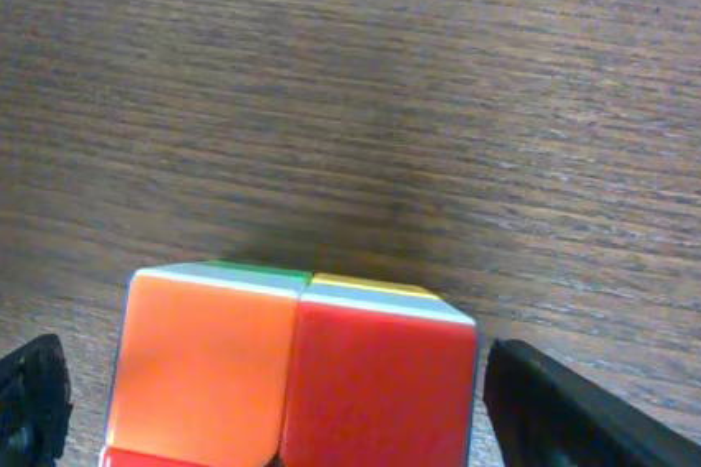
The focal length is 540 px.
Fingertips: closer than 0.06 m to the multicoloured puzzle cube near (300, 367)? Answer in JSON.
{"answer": true}
